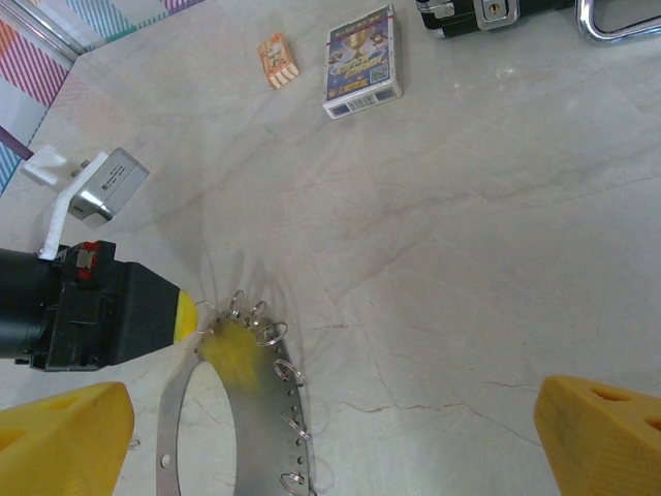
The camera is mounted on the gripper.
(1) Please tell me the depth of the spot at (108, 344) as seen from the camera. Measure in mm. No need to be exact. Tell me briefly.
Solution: Looks like 214 mm.
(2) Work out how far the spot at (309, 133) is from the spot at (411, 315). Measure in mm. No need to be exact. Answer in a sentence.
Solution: The distance is about 181 mm.
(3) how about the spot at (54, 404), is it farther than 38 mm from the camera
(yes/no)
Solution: yes
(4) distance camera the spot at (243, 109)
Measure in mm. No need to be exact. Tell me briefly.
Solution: Looks like 400 mm.
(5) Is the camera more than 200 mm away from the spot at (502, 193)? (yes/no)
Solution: yes
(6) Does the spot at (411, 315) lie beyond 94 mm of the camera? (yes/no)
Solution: yes
